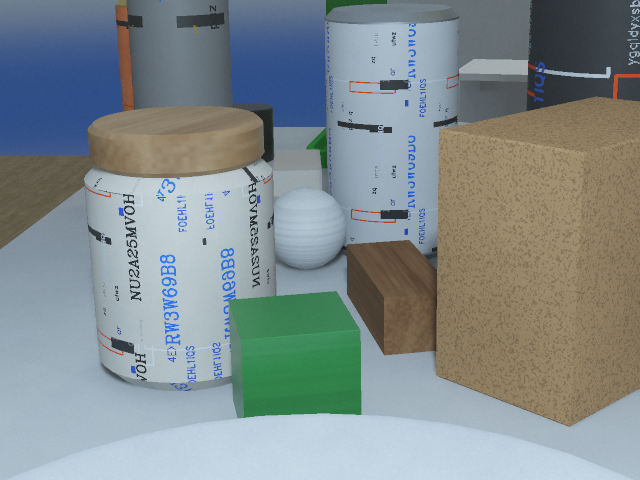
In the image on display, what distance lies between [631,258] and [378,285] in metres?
0.104

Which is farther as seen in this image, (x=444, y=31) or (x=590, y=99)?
(x=444, y=31)

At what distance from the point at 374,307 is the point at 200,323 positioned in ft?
0.271

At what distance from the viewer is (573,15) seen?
512 mm

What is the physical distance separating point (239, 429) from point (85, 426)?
76 mm

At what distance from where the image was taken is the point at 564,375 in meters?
0.347

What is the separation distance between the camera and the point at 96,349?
42.4cm

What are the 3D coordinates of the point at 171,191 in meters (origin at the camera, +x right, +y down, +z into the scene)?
(-0.050, -0.016, 0.358)

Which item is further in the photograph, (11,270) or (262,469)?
(11,270)

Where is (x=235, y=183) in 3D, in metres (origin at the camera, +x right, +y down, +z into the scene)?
(-0.029, -0.020, 0.367)

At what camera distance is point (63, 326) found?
0.450 metres

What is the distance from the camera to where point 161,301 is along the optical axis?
36.9cm

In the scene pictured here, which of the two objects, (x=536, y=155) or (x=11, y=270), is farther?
(x=11, y=270)

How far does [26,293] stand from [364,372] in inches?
7.16

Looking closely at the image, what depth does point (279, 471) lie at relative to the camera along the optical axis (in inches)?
11.71

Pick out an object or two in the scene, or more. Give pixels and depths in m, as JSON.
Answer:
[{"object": "block", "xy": [394, 294], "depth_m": 0.409}, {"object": "jar", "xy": [176, 239], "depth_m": 0.362}]

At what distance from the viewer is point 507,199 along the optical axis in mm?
349

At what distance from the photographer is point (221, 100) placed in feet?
1.825
